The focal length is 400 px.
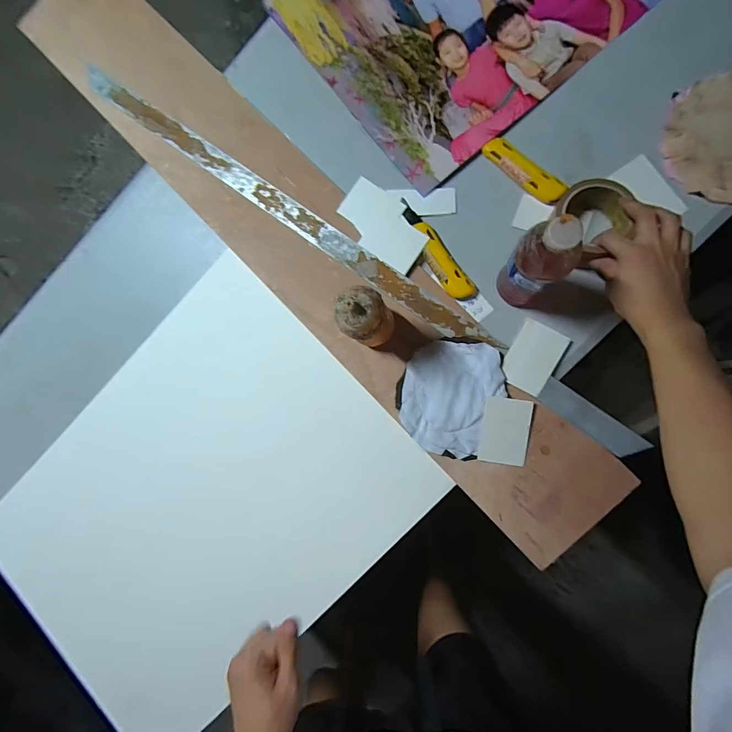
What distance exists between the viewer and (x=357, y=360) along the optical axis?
22.88 inches

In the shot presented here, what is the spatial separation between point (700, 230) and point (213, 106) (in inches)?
28.76

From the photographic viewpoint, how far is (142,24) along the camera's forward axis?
0.651 m

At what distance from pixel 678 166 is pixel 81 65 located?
0.934m

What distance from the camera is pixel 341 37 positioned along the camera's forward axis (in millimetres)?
609

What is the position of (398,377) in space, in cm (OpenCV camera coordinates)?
(4.7, 1.7, 57.1)

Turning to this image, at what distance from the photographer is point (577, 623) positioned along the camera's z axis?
1.195 m

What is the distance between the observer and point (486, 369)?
1.769 ft

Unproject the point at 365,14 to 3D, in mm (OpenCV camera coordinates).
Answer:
(0, -534, 604)

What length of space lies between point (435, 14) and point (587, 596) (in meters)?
1.469

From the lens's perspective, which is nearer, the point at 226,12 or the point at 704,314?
the point at 704,314

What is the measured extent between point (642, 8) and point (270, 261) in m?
0.619

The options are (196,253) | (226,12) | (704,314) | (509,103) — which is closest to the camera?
(509,103)

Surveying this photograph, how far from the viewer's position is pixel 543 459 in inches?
21.30

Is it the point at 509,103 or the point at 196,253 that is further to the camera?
the point at 196,253

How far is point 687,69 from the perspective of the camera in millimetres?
541

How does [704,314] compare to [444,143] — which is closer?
[444,143]

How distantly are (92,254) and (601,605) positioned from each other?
1.544 metres

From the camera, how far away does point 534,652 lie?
123.0cm

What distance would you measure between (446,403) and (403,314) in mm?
140

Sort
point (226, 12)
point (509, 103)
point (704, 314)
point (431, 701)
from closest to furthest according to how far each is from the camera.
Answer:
point (431, 701) → point (509, 103) → point (704, 314) → point (226, 12)

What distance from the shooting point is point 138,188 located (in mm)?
673

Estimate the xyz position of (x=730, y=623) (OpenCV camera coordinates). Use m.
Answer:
(0.232, 0.164, 0.253)
